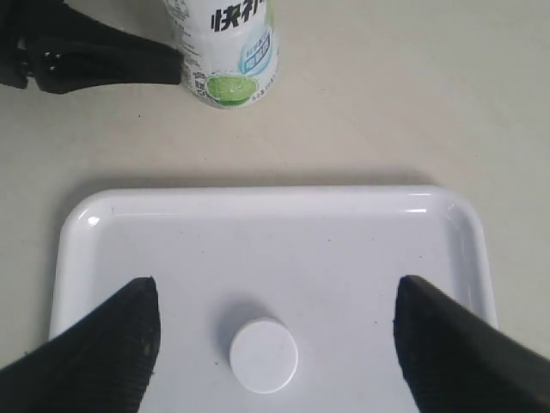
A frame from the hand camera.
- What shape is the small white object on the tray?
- Round, like a disc
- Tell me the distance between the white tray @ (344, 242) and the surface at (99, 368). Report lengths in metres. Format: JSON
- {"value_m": 0.207}
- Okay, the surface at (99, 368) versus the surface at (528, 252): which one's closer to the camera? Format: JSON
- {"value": "surface at (99, 368)"}
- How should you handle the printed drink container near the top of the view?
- Grip it gently around its sides and keep it upright so it doesn't dent or spill.
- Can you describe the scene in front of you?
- A shiny white tray with rounded corners sits on a pale beige surface, with a small round white object on it. Beyond the tray is a white printed drink container with green and blue markings, and a black pointed tool or gripper reaches in beside it from the left. Two dark, blurry gripper fingers show at the bottom of the view.
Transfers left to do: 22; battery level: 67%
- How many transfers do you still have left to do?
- 22 transfers
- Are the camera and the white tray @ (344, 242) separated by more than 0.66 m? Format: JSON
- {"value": false}
